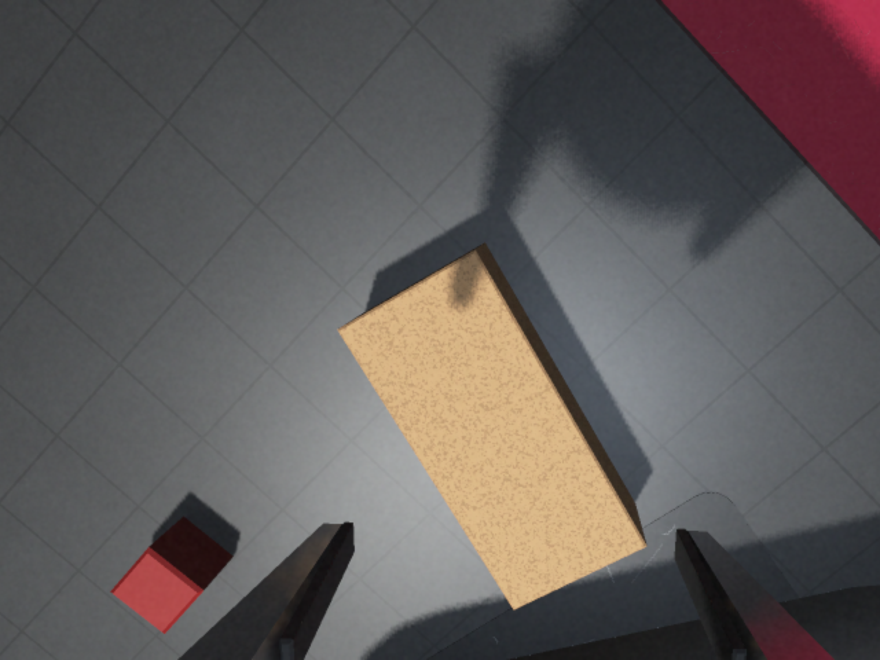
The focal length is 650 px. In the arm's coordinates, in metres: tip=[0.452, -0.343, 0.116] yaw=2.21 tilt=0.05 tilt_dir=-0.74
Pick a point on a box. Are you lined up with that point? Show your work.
Box: pixel (497, 428)
Going straight down, the gripper lands at: (527, 413)
Offset right in the picture: about -0.010 m
Offset up in the picture: about -0.005 m
Picture right, in the arm's axes = (cos(yaw), sin(yaw)) = (cos(2.21), sin(2.21)) = (-0.597, 0.803)
Picture up, in the arm's axes = (-sin(yaw), cos(yaw)) = (-0.803, -0.597)
Move = offset right * picture right + offset up * picture up = -0.010 * (-0.597, 0.803) + (-0.005) * (-0.803, -0.597) = (0.010, -0.005) m
Goal = tip + move = (0.452, -0.343) + (0.010, -0.005) = (0.462, -0.348) m
Distance to move = sqrt(0.010^2 + (-0.005)^2) = 0.011 m
Lined up (within 0.02 m)? 0.011 < 0.02, so yes
